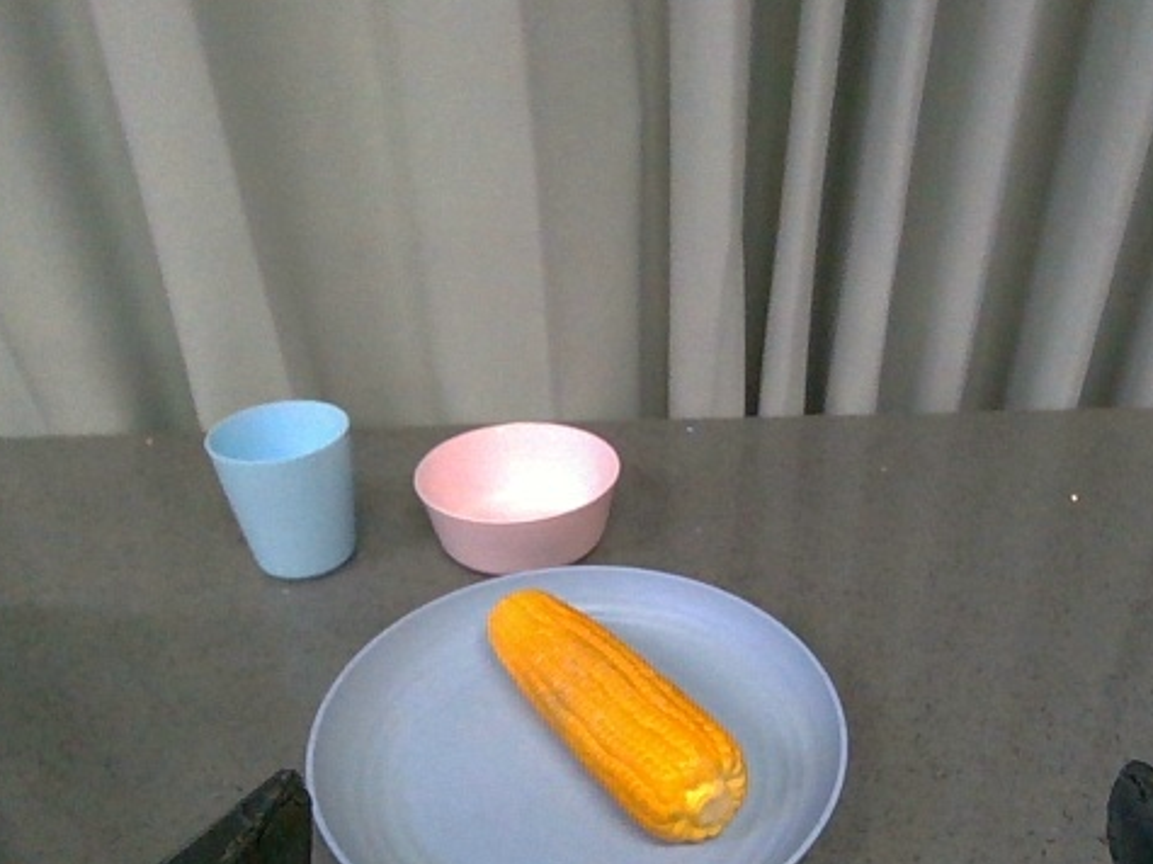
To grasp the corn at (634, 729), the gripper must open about 5 cm.
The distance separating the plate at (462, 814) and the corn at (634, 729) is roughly 8 cm.
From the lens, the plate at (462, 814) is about 40 cm away.
